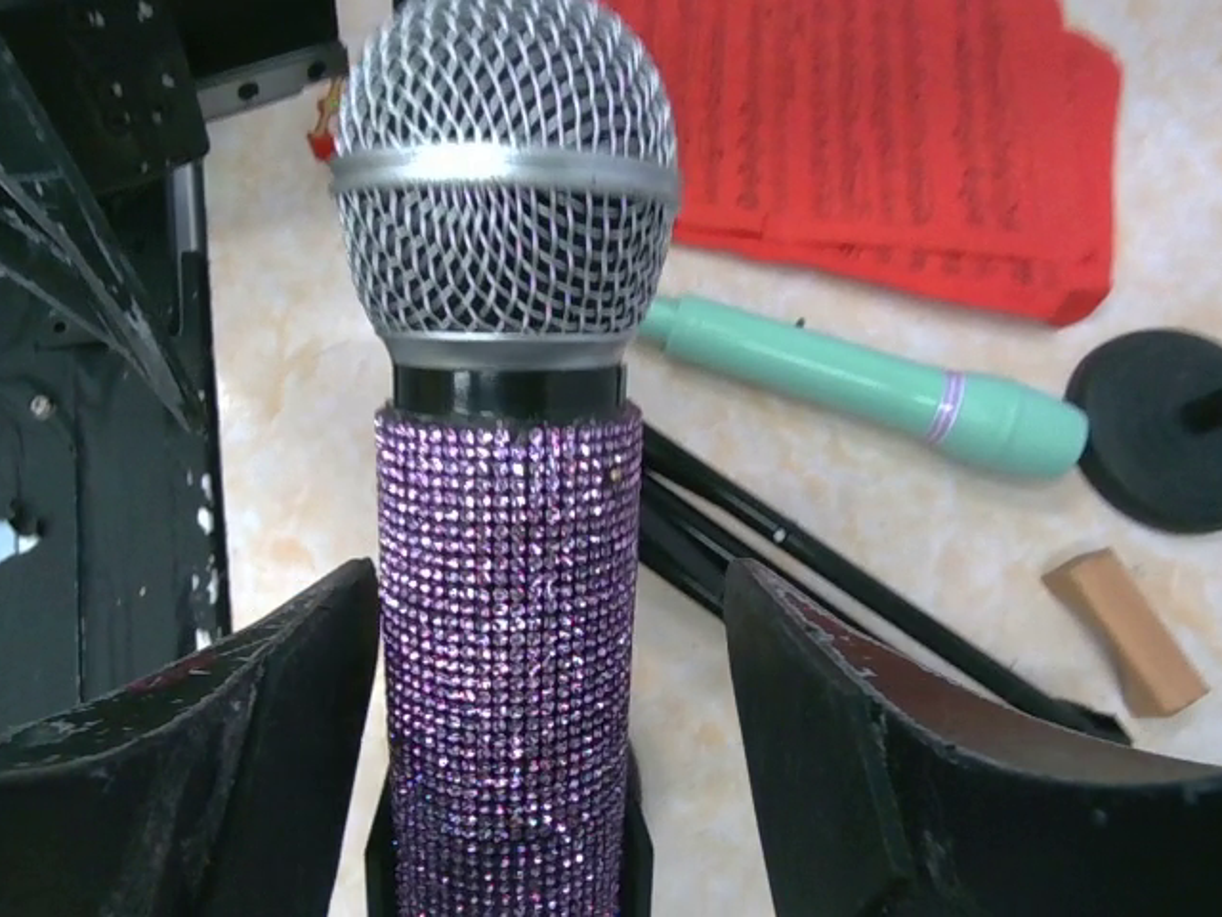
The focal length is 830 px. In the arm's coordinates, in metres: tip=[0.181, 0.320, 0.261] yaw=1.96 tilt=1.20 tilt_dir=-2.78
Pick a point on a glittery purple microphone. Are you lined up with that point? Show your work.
Glittery purple microphone: at (505, 167)
Where the gripper would land if it went straight down: (553, 578)
Offset right in the image ~ -0.010 m
Offset up in the image ~ 0.036 m
Image right, in the arm's axes = (cos(yaw), sin(yaw)) = (cos(1.96), sin(1.96)) = (-0.379, 0.925)
Image up, in the arm's axes = (-sin(yaw), cos(yaw)) = (-0.925, -0.379)
Move = offset right * image right + offset up * image up = -0.010 * (-0.379, 0.925) + 0.036 * (-0.925, -0.379) = (-0.030, -0.023) m
Goal = tip + move = (0.181, 0.320) + (-0.030, -0.023) = (0.151, 0.297) m
Length of the move = sqrt((-0.030)**2 + (-0.023)**2) = 0.038 m
Lined up (within 0.02 m)? 0.038 >= 0.02, so no
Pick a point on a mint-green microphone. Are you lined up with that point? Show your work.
Mint-green microphone: at (999, 425)
Where the gripper would land if it went straight down: (553, 578)
Offset right in the image ~ 0.218 m
Offset up in the image ~ 0.110 m
Image right, in the arm's axes = (cos(yaw), sin(yaw)) = (cos(1.96), sin(1.96)) = (-0.379, 0.925)
Image up, in the arm's axes = (-sin(yaw), cos(yaw)) = (-0.925, -0.379)
Move = offset right * image right + offset up * image up = 0.218 * (-0.379, 0.925) + 0.110 * (-0.925, -0.379) = (-0.184, 0.160) m
Goal = tip + move = (0.181, 0.320) + (-0.184, 0.160) = (-0.003, 0.480) m
Length of the move = sqrt((-0.184)**2 + 0.160**2) = 0.244 m
Lined up (within 0.02 m)? 0.244 >= 0.02, so no
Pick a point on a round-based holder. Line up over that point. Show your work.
Round-based holder: at (1190, 478)
Where the gripper would land if it went straight down: (553, 578)
Offset right in the image ~ 0.327 m
Offset up in the image ~ 0.094 m
Image right, in the arm's axes = (cos(yaw), sin(yaw)) = (cos(1.96), sin(1.96)) = (-0.379, 0.925)
Image up, in the arm's axes = (-sin(yaw), cos(yaw)) = (-0.925, -0.379)
Move = offset right * image right + offset up * image up = 0.327 * (-0.379, 0.925) + 0.094 * (-0.925, -0.379) = (-0.211, 0.267) m
Goal = tip + move = (0.181, 0.320) + (-0.211, 0.267) = (-0.030, 0.587) m
Length of the move = sqrt((-0.211)**2 + 0.267**2) = 0.340 m
Lined up before the move (within 0.02 m)? 0.340 >= 0.02, so no
